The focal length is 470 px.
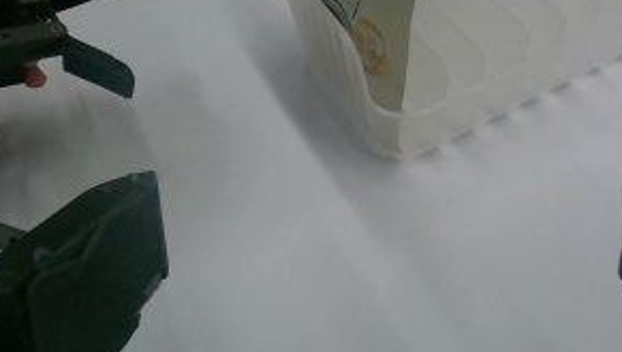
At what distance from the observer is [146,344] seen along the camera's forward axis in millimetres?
234

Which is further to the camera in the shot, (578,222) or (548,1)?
(548,1)

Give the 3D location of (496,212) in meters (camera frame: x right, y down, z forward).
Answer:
(0.099, 0.019, 0.239)

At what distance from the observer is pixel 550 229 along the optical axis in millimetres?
228

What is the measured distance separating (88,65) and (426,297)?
217mm

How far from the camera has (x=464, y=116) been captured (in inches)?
9.77

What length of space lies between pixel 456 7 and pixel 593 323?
0.218 m

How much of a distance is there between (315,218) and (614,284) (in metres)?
0.151

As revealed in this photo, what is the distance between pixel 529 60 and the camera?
0.237 metres

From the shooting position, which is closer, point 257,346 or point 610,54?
point 257,346

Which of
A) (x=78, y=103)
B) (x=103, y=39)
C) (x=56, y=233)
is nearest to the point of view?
(x=56, y=233)

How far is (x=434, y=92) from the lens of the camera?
288mm

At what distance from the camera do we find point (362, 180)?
26.5 centimetres

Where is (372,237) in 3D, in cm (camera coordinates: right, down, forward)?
(3.3, 3.2, 24.4)

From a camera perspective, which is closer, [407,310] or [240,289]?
[407,310]

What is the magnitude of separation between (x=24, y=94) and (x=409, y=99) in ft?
0.903

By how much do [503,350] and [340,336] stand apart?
0.241 ft

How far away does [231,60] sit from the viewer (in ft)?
1.109

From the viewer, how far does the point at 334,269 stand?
0.238m

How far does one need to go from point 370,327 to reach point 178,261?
0.108 metres

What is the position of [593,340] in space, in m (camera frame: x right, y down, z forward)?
(0.125, 0.073, 0.196)

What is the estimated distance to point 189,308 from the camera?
240mm

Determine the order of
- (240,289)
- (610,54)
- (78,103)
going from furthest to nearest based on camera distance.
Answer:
(78,103), (610,54), (240,289)
